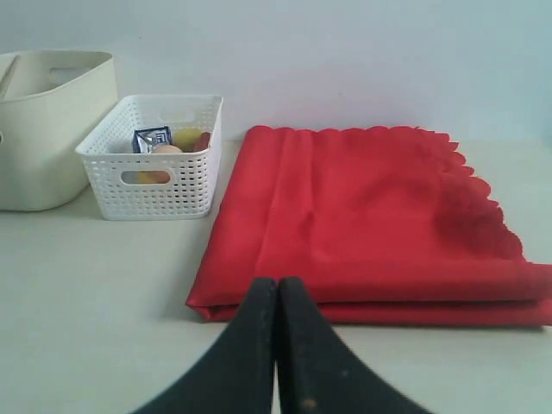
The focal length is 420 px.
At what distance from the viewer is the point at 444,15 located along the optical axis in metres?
0.599

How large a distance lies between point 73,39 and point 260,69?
282mm

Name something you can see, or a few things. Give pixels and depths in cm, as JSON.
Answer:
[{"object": "red cloth", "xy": [371, 215], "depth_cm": 48.6}]

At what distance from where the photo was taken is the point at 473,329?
1.179 ft

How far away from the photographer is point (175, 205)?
0.493 meters

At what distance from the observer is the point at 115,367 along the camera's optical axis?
1.069 ft

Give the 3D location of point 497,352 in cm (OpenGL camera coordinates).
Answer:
(17.6, -12.8, -33.9)

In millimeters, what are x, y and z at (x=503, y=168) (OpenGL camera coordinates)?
(329, 31, -616)

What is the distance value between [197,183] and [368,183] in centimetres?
22.2

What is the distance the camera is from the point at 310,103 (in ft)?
2.220

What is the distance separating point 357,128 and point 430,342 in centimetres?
40.7

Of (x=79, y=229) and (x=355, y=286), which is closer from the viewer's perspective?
(x=355, y=286)

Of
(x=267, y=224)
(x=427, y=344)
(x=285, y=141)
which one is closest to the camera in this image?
(x=427, y=344)

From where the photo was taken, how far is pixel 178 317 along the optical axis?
37.0 cm

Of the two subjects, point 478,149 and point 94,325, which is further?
point 478,149

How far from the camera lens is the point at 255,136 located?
66.7 cm

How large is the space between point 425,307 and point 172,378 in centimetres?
21.2

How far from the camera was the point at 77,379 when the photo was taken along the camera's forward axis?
1.038 ft
